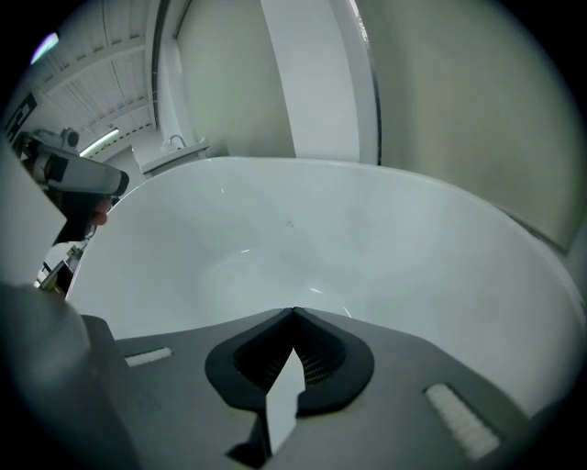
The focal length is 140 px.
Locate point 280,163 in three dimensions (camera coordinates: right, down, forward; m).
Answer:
(-0.042, -0.242, 0.424)

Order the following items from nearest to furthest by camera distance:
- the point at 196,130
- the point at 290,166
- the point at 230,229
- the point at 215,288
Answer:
the point at 290,166 → the point at 215,288 → the point at 230,229 → the point at 196,130

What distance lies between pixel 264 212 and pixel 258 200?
0.058 meters

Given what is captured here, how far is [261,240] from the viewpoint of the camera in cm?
64.2

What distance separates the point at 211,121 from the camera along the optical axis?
0.871m

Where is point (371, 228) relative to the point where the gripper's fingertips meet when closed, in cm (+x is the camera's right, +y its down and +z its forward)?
(18.8, -7.4, 18.6)

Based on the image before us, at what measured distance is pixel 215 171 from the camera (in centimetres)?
65.6

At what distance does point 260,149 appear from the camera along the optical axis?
28.00 inches

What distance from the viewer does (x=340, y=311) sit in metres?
0.405

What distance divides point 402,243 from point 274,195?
0.419 meters

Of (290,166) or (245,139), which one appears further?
(245,139)

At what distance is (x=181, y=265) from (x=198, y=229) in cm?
23.0

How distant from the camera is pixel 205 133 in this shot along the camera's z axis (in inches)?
40.67

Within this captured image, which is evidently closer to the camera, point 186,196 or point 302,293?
point 302,293

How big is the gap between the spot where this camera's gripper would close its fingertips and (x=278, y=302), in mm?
422

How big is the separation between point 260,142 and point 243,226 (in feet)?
1.583

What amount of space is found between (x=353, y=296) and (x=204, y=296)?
0.644 meters

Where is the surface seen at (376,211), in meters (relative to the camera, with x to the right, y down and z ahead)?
(0.182, -0.056, 0.272)

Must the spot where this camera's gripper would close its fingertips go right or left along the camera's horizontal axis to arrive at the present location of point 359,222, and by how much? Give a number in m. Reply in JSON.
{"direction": "right", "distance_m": 0.167}

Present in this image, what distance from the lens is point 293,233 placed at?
496mm

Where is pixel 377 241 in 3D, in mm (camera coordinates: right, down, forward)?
(196, 11, 291)

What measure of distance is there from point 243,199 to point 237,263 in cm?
32.2

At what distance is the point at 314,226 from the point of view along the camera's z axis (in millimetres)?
421

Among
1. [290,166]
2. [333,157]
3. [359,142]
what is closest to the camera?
[359,142]

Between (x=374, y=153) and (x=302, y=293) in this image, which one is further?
(x=302, y=293)

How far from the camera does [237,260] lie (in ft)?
2.264

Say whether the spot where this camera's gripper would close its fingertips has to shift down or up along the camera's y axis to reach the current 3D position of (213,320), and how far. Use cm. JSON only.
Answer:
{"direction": "down", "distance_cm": 29.1}
